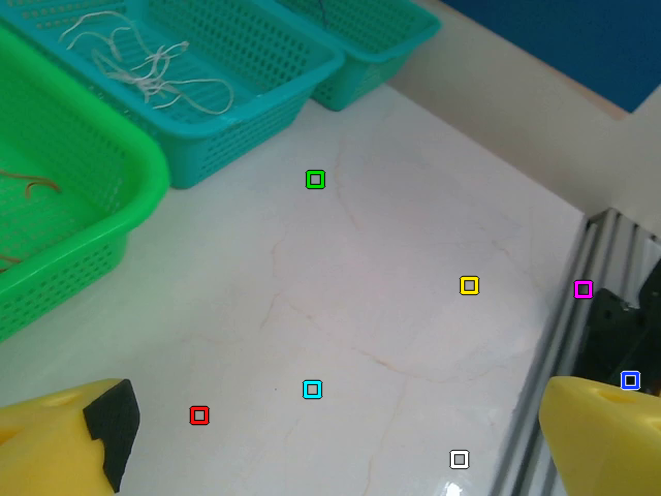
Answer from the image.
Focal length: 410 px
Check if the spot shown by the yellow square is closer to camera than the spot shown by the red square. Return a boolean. false
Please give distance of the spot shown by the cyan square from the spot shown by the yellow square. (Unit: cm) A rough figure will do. 22 cm
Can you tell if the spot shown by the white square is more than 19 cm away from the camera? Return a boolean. true
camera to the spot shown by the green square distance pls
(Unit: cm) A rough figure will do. 47 cm
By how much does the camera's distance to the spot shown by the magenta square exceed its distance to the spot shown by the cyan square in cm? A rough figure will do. 18 cm
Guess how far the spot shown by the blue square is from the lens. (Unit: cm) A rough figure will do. 39 cm
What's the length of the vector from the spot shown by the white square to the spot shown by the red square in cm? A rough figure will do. 20 cm
